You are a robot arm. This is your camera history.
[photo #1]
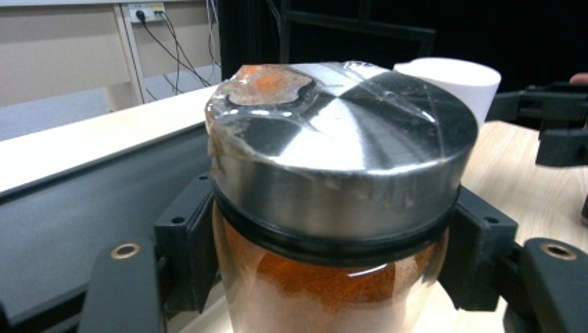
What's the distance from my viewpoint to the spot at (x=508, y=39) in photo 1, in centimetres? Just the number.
88.8
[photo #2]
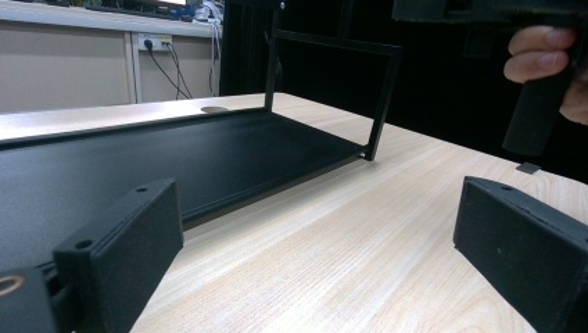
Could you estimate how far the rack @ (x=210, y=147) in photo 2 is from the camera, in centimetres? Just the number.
34.9
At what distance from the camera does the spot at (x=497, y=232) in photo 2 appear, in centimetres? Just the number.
8.0
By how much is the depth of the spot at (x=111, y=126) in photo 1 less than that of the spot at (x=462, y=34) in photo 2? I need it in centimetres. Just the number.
51.9
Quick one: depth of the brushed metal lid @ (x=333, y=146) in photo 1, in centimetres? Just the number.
5.5
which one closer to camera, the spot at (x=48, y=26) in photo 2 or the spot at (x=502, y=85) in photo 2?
spot at (x=502, y=85) in photo 2
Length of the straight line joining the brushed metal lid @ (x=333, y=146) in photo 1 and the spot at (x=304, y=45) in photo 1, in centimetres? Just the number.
137.5
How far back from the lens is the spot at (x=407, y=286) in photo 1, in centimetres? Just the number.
6.6
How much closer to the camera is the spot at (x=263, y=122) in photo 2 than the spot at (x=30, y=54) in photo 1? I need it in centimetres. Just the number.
73.4
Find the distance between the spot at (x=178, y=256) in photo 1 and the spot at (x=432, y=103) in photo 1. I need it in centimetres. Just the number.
7.0
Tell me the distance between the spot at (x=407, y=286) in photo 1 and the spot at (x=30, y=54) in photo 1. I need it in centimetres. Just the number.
162.6
